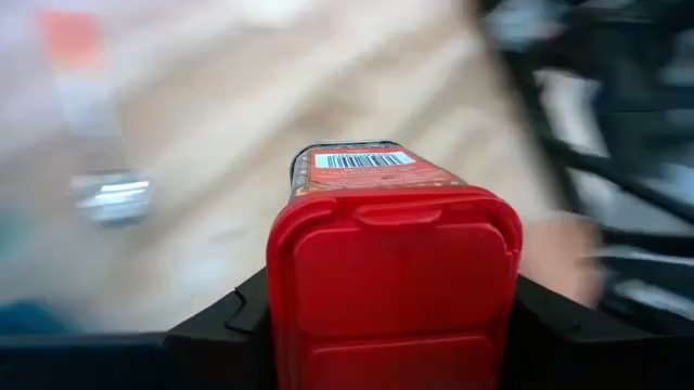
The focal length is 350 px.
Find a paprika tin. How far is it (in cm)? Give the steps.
Pixel: (394, 244)
Edges: (267, 265), (517, 265)
Size in pixels = 517 - 267 = 250 px
Real size ~ 4.6 cm
Depth = focal length * real size / size in pixels = 350 * 4.6 / 250 = 6.4 cm
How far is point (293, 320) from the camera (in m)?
0.064
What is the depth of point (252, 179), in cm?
34.5
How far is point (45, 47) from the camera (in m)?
0.258
